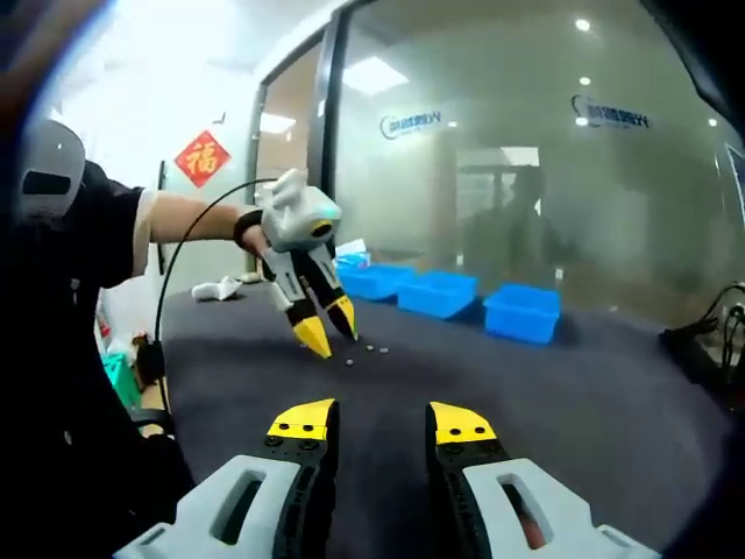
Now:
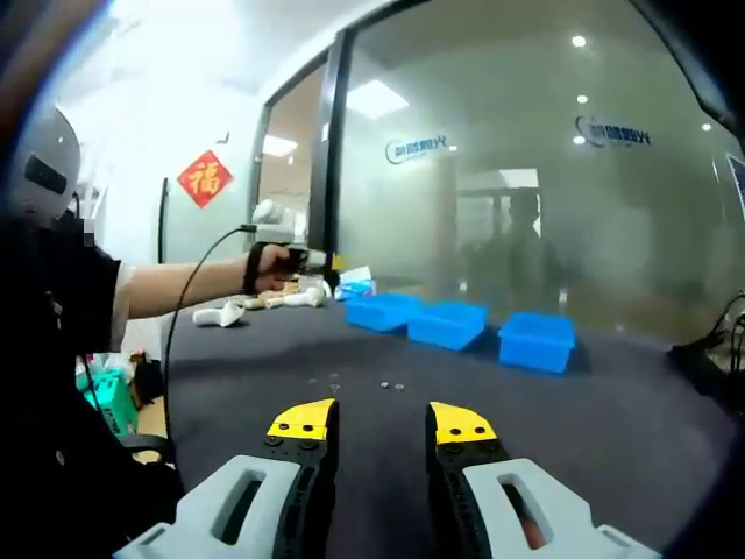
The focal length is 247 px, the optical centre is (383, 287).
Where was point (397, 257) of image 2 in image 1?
[393, 231]
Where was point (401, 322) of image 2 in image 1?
[392, 291]
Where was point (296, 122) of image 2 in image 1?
[293, 100]
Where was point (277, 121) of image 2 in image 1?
[274, 99]
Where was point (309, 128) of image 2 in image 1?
[305, 105]
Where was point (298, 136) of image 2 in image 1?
[296, 113]
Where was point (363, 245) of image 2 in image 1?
[361, 219]
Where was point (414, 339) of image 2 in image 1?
[404, 307]
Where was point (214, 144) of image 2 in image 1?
[211, 125]
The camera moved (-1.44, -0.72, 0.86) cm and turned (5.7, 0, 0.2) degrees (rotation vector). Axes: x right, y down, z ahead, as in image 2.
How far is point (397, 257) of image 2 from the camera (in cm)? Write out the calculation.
In image 1: (393, 231)
Lens distortion: small
Without the rotation = (393, 231) rotated by (-5.7, 0, -0.2) degrees = (393, 256)
Parallax in x = 393 − 397 = -4 px, too small to triangulate
Estimated depth ≈ 82.7 cm
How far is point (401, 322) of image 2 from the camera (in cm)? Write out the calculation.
In image 1: (392, 291)
Lens distortion: small
Without the rotation = (392, 291) rotated by (-5.7, 0, -0.2) degrees = (392, 316)
Parallax in x = 392 − 401 = -9 px, too small to triangulate
Estimated depth ≈ 53.6 cm
